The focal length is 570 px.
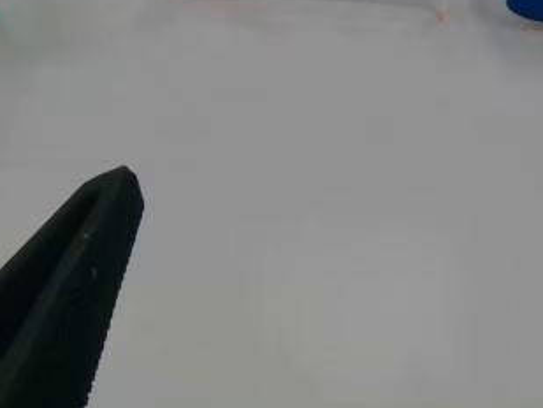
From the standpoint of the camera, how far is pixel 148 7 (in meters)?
0.494

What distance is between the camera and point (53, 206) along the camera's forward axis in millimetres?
316

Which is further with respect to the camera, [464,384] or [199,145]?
[199,145]

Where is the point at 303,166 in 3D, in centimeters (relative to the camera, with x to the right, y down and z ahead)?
(2.0, -2.3, 34.3)

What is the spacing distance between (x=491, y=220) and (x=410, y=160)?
0.064 m

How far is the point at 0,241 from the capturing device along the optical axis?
0.978 ft

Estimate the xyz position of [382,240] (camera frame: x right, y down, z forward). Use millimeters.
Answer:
(59, 19, 299)

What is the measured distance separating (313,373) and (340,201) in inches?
4.33

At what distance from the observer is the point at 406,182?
33.3 centimetres

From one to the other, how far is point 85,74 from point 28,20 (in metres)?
0.102

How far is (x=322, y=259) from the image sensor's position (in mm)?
289

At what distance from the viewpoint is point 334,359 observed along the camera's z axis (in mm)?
247

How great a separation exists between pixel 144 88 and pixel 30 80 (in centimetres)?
7.9

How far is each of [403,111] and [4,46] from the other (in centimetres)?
29.9

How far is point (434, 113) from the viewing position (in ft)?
1.265

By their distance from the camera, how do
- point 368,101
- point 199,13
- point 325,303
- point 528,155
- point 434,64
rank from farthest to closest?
point 199,13 > point 434,64 > point 368,101 > point 528,155 > point 325,303

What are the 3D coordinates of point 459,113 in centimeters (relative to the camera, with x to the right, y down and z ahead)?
(13.0, -6.2, 38.6)

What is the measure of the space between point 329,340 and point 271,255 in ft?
0.186

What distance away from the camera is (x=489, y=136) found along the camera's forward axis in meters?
0.366

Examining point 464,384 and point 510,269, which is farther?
point 510,269

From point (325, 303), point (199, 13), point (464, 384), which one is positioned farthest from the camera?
point (199, 13)

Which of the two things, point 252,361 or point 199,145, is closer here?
point 252,361

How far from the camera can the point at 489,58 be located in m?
0.439
